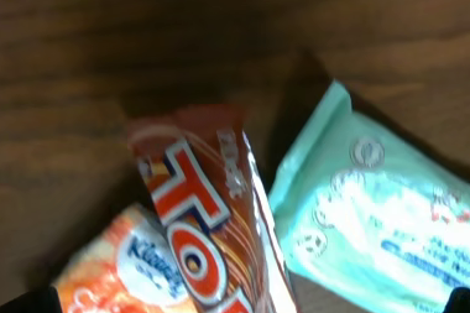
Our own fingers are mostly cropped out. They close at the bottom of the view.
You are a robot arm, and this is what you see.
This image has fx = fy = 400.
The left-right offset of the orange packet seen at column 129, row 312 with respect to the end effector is 4.6 cm to the left.
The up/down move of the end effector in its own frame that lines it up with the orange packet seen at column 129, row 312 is 4.7 cm down.
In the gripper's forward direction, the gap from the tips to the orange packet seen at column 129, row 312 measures 4.5 cm.
